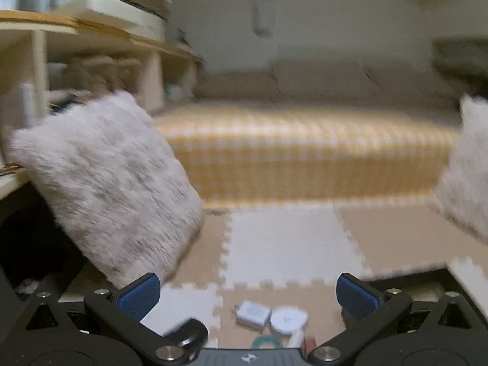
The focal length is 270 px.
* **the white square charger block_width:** 5.1 centimeters
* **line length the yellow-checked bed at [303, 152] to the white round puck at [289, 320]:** 40.4 centimeters
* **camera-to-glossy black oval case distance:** 34.2 centimeters
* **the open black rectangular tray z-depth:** 37.1 centimeters
